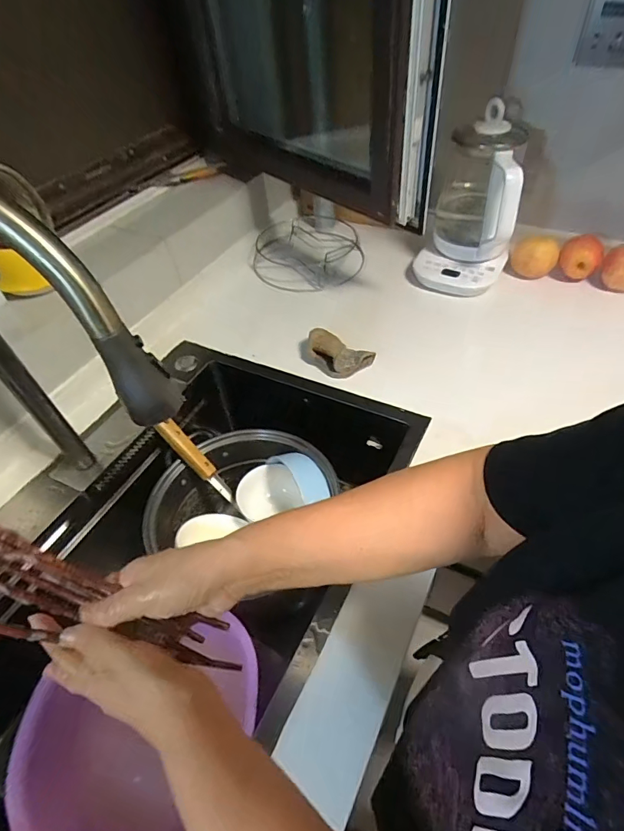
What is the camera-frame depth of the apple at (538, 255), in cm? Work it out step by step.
Opposite edges: (509, 257), (559, 257)
Real size across the line of sight ≈ 10.4 cm
Size in the image = 559 − 509 = 50 px
Focal length ≈ 440 px
Depth = focal length × real size ÷ size in the image = 440 × 10.4 ÷ 50 = 91.5 cm
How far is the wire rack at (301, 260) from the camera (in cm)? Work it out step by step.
Opposite edges: (253, 252), (365, 261)
Real size across the line of sight ≈ 23.2 cm
Size in the image = √((365 − 253)² + (261 − 252)²) = 112 px
Depth = focal length × real size ÷ size in the image = 440 × 23.2 ÷ 112 = 91.1 cm
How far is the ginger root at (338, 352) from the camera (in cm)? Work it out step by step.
Opposite edges: (307, 336), (370, 365)
Real size across the line of sight ≈ 11.6 cm
Size in the image = √((370 − 307)² + (365 − 336)²) = 69 px
Depth = focal length × real size ÷ size in the image = 440 × 11.6 ÷ 69 = 74.0 cm
